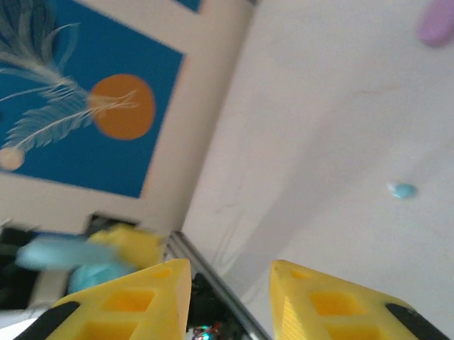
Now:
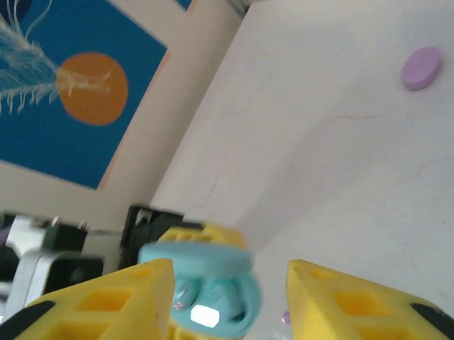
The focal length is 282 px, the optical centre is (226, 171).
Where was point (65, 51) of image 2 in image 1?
[93, 78]
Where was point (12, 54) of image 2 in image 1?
[51, 91]
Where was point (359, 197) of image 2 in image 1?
[380, 181]
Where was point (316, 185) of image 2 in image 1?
[335, 173]
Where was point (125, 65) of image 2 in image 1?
[148, 80]
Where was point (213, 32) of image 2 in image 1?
[229, 29]
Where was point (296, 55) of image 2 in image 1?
[308, 35]
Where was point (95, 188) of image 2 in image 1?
[138, 197]
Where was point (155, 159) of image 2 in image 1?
[190, 164]
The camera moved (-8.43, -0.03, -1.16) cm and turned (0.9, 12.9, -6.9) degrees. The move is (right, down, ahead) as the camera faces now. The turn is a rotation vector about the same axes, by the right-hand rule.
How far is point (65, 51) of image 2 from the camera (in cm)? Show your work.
In image 1: (93, 78)
Lens distortion: small
With the camera's turn undone = (93, 78) rotated by (-0.9, -12.9, 6.9) degrees = (20, 48)
Parallax in x = 20 − 65 = -45 px
Pixels from centre = 20 − 226 = -206 px
Depth = (focal length × move right − pixels from centre × move ahead) / parallax = (282 × (-8.43) − (-206) × (-1.16)) / (-45) = (-2377.26 − 238.96) / (-45) = -2616.22 / (-45) = 58.1 cm
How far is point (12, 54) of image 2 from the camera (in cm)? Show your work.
In image 1: (51, 91)
Lens distortion: small
With the camera's turn undone = (51, 91) rotated by (-0.9, -12.9, 6.9) degrees = (-38, 53)
Parallax in x = -38 − 12 = -50 px
Pixels from centre = -38 − 226 = -264 px
Depth = (focal length × move right − pixels from centre × move ahead) / parallax = (282 × (-8.43) − (-264) × (-1.16)) / (-50) = (-2377.26 − 306.24) / (-50) = -2683.5 / (-50) = 53.7 cm
